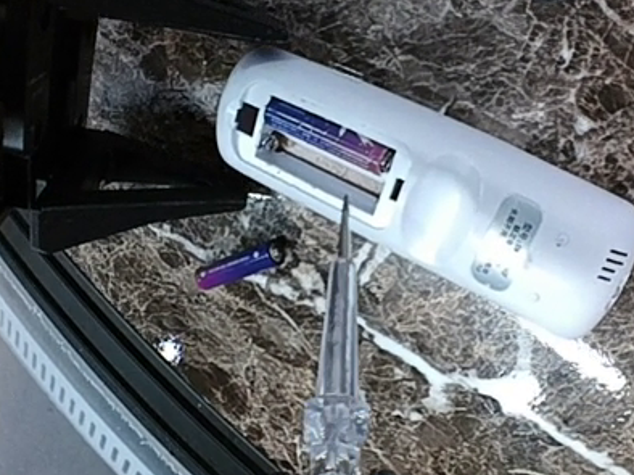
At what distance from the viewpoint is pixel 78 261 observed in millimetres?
284

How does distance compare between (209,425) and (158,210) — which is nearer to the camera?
(158,210)

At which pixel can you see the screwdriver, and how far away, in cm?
(333, 374), 10.2 cm

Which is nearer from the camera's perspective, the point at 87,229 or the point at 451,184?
the point at 451,184

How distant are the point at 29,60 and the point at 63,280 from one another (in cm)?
18.7

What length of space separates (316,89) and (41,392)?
0.31 meters

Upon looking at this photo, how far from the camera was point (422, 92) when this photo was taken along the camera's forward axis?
0.17 meters

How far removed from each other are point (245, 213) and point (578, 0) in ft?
0.47

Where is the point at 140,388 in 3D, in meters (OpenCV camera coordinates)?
(-0.097, 0.084, 0.287)

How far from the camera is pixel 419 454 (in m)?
0.20

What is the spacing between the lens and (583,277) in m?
0.14

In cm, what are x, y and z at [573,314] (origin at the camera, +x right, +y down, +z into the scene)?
(7.1, 2.2, 14.1)

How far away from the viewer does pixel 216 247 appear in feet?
0.75

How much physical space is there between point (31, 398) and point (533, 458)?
348 mm

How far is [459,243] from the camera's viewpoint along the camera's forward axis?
0.15m

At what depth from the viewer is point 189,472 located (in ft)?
0.94

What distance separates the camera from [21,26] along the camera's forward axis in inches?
5.21

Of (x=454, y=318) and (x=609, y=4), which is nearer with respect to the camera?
(x=609, y=4)
